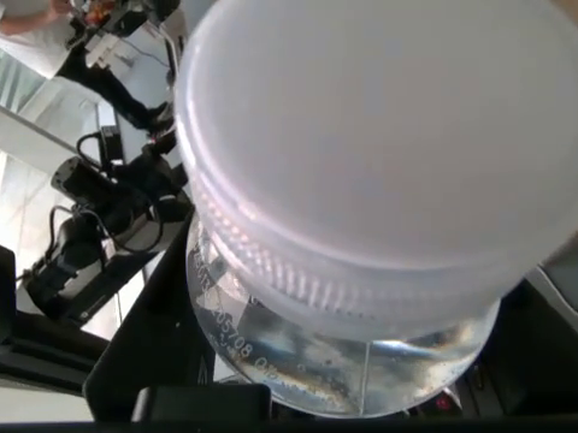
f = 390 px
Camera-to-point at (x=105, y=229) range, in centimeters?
Around 55.6 centimetres

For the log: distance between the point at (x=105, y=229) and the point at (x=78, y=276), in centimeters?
Around 9.0 centimetres

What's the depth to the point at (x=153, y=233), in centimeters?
Around 58.6 centimetres

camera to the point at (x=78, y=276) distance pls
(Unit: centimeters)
Around 57.8 centimetres

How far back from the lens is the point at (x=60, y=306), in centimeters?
Around 58.8 centimetres

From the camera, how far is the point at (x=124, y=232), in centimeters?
Around 56.8 centimetres

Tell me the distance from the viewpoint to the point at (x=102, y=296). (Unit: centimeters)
Around 58.9 centimetres

